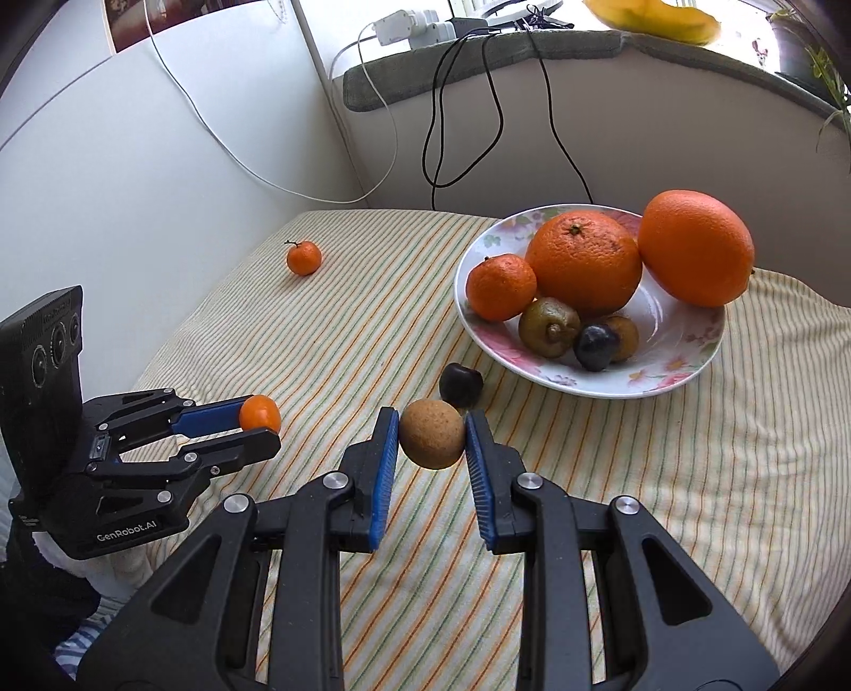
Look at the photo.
Q1. If both were the same real size, which would look bigger in the photo: the dark plum at pixel (460,383) or the round brown fruit at pixel (432,434)?
A1. the round brown fruit

Q2. Would the dark plum at pixel (460,383) need a longer hook than the round brown fruit at pixel (432,434) to pull it in to the camera?
A2. yes

